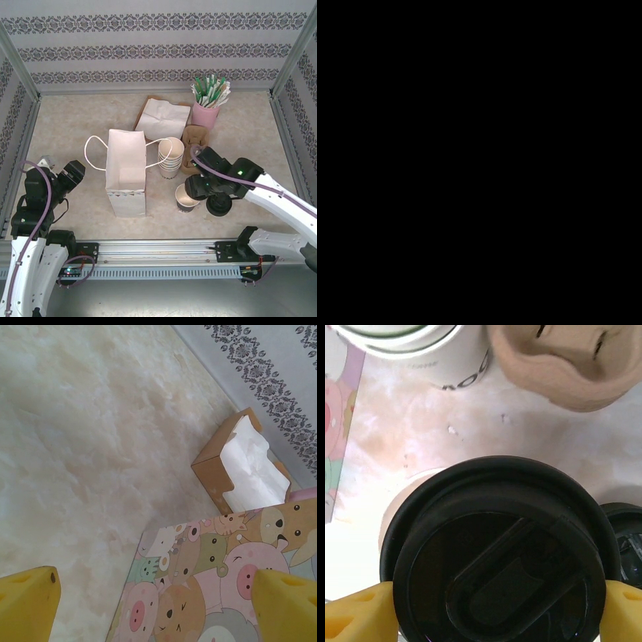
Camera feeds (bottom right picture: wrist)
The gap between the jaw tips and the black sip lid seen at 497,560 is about 1.5 centimeters.
